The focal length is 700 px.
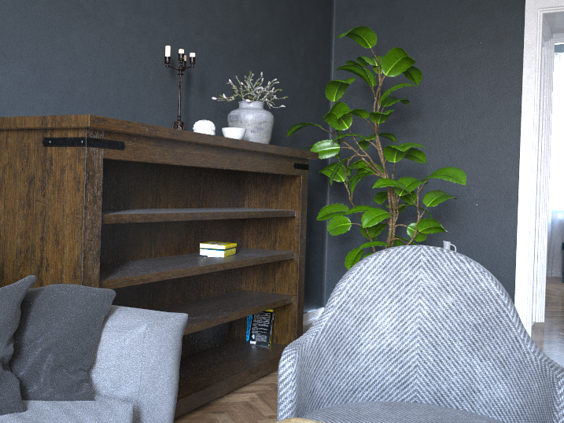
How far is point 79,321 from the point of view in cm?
176

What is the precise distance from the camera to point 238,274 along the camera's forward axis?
4.01 m

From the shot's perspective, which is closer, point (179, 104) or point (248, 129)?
point (179, 104)

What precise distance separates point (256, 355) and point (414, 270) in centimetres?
190

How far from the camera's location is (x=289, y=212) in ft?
12.4

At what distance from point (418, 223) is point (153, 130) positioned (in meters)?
1.85

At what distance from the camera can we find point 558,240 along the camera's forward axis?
8913 millimetres

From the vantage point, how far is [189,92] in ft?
11.6

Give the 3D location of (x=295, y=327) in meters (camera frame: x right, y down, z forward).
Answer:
(0.07, 0.63, 3.85)

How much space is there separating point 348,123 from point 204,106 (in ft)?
2.78

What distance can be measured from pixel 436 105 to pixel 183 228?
2.32 metres

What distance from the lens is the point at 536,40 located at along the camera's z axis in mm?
4647

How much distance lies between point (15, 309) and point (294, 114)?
10.9 feet

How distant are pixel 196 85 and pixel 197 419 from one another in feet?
5.52

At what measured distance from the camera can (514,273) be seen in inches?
187

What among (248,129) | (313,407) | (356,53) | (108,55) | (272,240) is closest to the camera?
(313,407)

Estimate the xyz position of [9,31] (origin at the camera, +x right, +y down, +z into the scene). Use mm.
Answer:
(-985, -652, 2449)

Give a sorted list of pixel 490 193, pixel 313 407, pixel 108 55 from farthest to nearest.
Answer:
pixel 490 193 > pixel 108 55 > pixel 313 407

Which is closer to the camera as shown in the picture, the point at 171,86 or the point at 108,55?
the point at 108,55

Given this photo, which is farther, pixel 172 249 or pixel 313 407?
pixel 172 249

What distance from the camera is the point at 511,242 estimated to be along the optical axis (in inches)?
188

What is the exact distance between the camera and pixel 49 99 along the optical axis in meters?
2.65

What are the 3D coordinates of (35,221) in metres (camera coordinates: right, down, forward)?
(-0.84, 0.03, 2.33)
